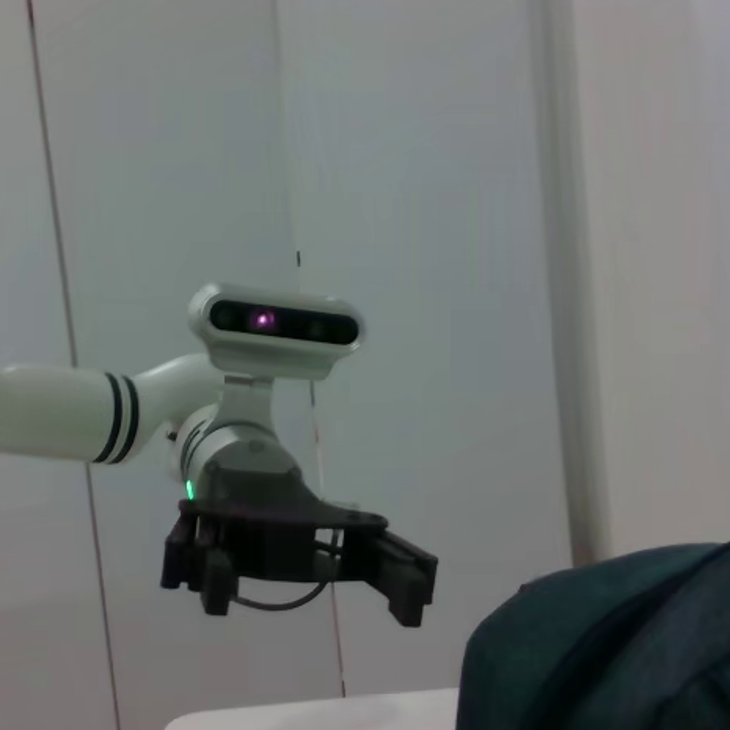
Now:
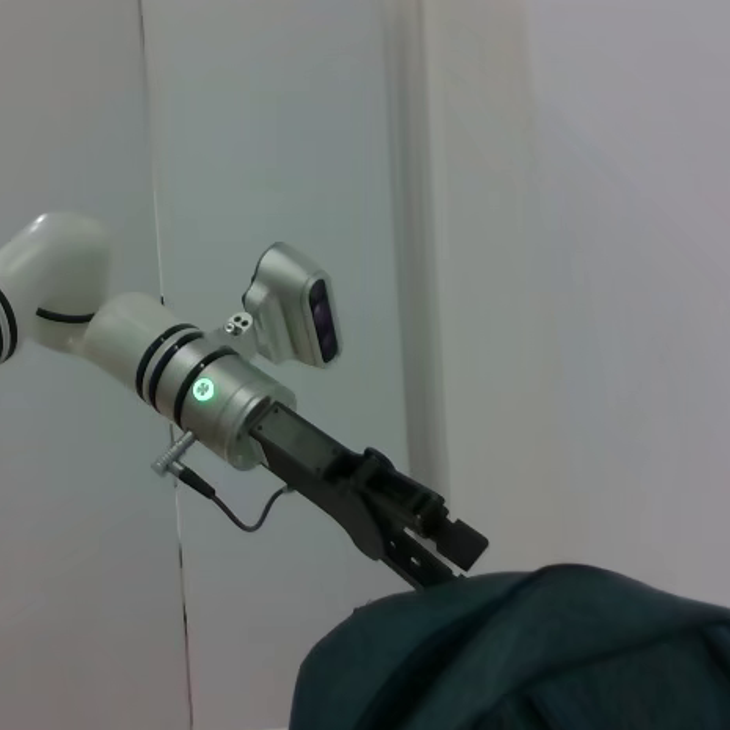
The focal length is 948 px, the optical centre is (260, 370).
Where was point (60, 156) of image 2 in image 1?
[192, 121]
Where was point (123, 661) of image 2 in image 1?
[272, 615]
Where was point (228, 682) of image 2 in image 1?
[376, 636]
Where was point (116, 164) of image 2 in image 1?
[247, 125]
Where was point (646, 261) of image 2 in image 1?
out of view
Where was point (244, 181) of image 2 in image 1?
[376, 134]
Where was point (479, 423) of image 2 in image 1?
[634, 375]
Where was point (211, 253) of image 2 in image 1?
[344, 210]
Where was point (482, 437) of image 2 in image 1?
[638, 390]
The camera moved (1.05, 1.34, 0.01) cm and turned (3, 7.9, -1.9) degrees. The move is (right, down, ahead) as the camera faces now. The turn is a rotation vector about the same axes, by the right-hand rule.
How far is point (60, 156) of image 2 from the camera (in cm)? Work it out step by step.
Match in image 1: (192, 121)
Lens distortion: small
Corrected for the turn = (192, 121) rotated by (-3, -7.9, 1.9) degrees = (68, 165)
Disparity in y = 165 − 156 = 9 px, too small to triangulate
Estimated depth ≈ 132.0 cm
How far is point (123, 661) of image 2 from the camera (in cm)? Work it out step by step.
Match in image 1: (272, 615)
Lens distortion: small
Corrected for the turn = (272, 615) rotated by (-3, -7.9, 1.9) degrees = (131, 669)
Disparity in x = 131 − 123 = 8 px, too small to triangulate
Estimated depth ≈ 134.7 cm
